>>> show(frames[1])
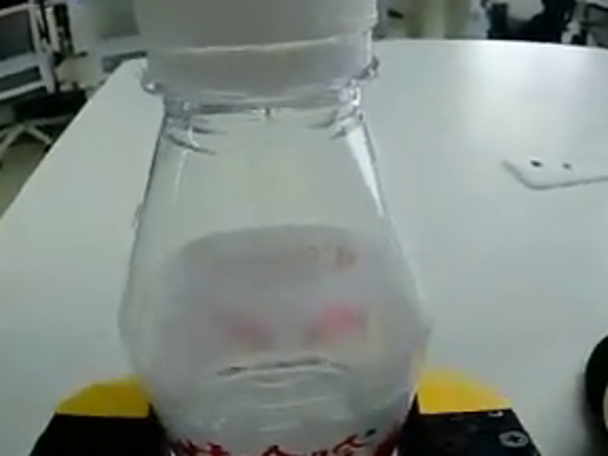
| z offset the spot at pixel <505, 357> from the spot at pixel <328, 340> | 13.7 centimeters |
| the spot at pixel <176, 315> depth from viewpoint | 6.9 centimeters |
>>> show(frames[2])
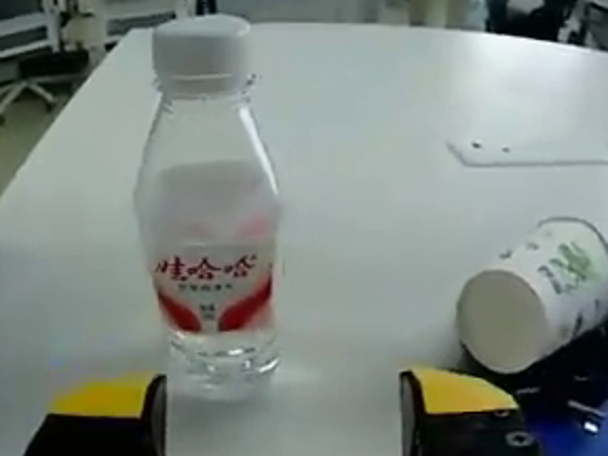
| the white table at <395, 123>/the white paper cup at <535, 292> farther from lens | The white table |
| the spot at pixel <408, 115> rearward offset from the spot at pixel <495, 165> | 8.4 centimeters |
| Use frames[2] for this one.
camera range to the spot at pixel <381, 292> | 28.6 centimeters |
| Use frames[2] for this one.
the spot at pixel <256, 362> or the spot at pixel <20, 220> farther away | The spot at pixel <20, 220> |
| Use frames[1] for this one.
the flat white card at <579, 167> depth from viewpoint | 37.1 centimeters |
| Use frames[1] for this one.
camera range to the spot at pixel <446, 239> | 29.0 centimeters |
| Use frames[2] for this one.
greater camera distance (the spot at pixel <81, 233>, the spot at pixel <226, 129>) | The spot at pixel <81, 233> |
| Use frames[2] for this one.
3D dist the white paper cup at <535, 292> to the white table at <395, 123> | 34.5 centimeters |
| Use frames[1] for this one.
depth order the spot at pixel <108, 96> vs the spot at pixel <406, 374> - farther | The spot at pixel <108, 96> |
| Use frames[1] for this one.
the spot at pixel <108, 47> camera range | 198.4 centimeters |
